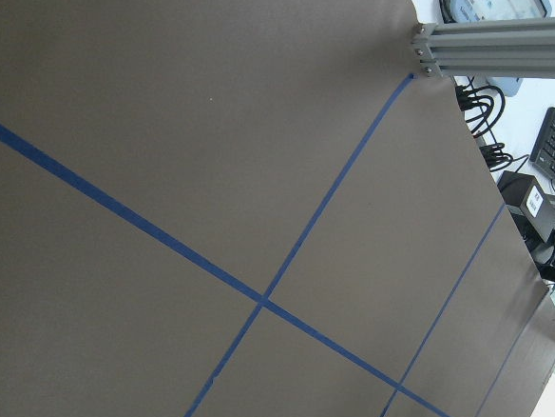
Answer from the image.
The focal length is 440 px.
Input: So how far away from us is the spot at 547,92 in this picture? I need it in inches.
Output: It's roughly 40.5in from the lens.
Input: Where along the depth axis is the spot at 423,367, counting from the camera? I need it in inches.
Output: Roughly 31.6in from the viewpoint.
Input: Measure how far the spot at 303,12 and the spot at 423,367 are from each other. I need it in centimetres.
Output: Looks like 64.7cm.
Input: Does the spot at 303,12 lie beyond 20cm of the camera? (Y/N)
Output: Y
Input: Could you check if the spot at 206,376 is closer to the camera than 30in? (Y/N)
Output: Y
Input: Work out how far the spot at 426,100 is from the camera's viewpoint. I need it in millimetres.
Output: The spot at 426,100 sits about 614mm away.
